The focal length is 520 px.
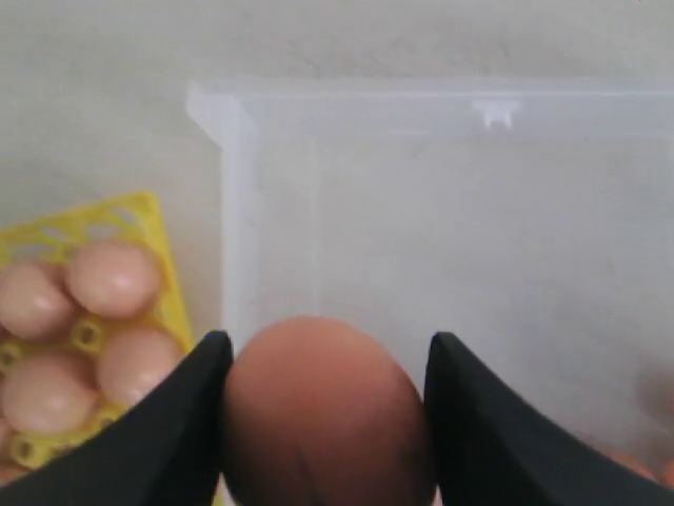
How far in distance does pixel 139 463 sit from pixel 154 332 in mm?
233

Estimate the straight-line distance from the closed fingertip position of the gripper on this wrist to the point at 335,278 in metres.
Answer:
0.222

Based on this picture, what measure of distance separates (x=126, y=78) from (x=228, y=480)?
13.50 inches

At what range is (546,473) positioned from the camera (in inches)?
2.62

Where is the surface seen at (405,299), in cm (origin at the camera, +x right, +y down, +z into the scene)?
(4.6, 4.5, 33.6)

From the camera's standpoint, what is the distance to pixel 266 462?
0.089 metres

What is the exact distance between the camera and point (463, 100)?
0.354 m

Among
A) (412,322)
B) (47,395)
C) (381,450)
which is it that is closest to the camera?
(381,450)

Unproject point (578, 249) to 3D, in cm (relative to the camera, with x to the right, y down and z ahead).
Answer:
(15.4, 1.2, 33.2)

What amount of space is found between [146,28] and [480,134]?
0.816ft

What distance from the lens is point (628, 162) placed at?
339 mm

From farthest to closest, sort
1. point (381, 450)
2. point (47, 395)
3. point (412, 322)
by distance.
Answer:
point (412, 322) → point (47, 395) → point (381, 450)

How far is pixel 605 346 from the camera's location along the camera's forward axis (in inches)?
12.64

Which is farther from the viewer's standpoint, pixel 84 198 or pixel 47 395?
pixel 84 198

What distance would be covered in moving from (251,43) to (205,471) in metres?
0.329

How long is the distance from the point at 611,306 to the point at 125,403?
0.289 m

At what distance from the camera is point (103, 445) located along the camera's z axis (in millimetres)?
75

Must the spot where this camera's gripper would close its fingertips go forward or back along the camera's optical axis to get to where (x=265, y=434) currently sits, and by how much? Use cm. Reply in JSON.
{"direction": "back", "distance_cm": 2.9}

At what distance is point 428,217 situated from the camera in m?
0.344

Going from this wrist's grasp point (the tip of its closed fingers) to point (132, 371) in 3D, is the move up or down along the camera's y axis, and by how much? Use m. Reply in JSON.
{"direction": "down", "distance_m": 0.041}

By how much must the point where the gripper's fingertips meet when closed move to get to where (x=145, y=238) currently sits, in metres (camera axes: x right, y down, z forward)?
(-0.113, -0.027, 0.192)

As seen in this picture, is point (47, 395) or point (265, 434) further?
point (47, 395)

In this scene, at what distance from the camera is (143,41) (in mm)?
376

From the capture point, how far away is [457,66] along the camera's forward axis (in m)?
0.357

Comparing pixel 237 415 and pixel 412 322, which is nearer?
pixel 237 415

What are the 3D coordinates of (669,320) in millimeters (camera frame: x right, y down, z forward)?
(204, 55, 321)

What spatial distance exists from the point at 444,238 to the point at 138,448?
0.286m
